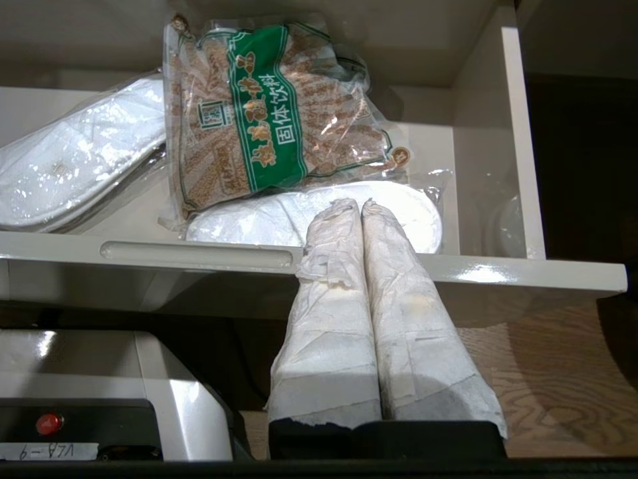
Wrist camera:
distance from camera to the spot at pixel column 236, row 288 (meters)? ~0.294 meters
Range to the spot at pixel column 471, row 59 (meters)? ~0.468 meters
distance camera the spot at pixel column 244, row 412
(Unit: meters) ~0.792 meters
hey which is further back, the spot at pixel column 339, row 186 or the spot at pixel column 220, row 439 the spot at pixel column 220, row 439
Estimate the extra distance from the camera to the spot at pixel column 588, row 437 compared with the spot at pixel column 153, row 163. (Unit: meters) ~0.370 meters
